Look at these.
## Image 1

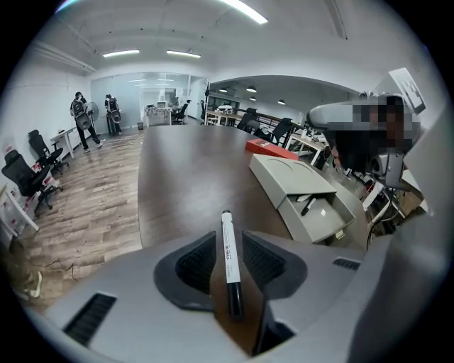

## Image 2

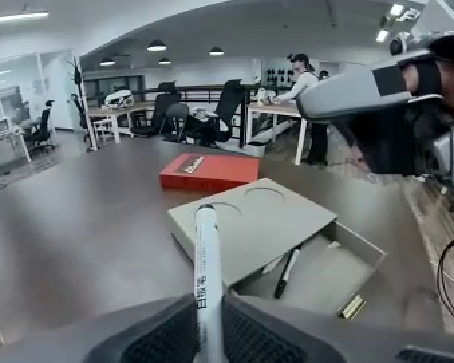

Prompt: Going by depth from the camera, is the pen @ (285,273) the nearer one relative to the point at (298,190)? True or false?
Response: True

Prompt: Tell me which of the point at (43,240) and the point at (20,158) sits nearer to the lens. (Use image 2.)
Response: The point at (43,240)

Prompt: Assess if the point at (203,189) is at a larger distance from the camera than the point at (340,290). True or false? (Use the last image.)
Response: True

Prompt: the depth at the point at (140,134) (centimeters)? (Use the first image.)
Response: 257.3 cm

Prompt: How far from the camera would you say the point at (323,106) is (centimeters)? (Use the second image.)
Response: 14.5 cm

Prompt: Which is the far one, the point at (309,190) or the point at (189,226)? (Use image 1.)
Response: The point at (309,190)

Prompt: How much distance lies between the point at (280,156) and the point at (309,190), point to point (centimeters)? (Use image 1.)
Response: 24.4 cm

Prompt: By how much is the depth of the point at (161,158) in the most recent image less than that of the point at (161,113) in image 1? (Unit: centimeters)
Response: 240.0 cm

